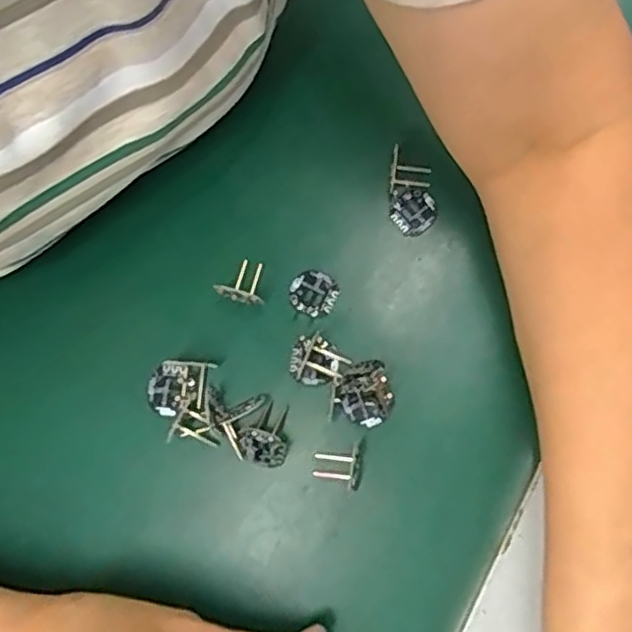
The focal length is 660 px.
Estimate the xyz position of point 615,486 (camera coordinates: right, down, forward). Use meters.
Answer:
(0.114, 0.064, 0.251)

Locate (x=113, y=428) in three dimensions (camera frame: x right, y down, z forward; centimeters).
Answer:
(-9.5, 5.2, 34.2)

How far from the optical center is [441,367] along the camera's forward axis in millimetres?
333

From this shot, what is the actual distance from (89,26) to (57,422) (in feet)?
0.624

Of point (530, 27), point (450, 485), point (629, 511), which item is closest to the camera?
point (530, 27)

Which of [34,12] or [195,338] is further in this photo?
[195,338]

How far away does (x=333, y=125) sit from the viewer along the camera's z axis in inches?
13.71

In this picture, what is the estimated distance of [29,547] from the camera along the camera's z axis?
0.331 meters

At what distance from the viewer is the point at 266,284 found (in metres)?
0.346

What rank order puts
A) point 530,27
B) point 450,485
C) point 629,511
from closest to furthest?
point 530,27, point 629,511, point 450,485

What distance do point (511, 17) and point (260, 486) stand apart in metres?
0.239

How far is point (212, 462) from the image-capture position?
0.336m

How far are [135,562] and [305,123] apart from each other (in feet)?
0.738

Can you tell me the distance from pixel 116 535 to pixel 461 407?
16.9 centimetres

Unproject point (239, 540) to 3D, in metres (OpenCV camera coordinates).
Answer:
(-0.034, 0.102, 0.332)

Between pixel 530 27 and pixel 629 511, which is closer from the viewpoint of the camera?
pixel 530 27

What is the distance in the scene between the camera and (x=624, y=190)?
0.239 meters

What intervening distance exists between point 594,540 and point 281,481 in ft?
0.478

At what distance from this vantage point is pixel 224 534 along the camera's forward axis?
331 millimetres

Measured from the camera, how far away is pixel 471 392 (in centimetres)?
32.8

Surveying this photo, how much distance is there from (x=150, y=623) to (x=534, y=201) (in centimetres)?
22.2

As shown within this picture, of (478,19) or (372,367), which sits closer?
(478,19)

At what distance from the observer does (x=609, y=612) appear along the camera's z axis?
25.2 cm
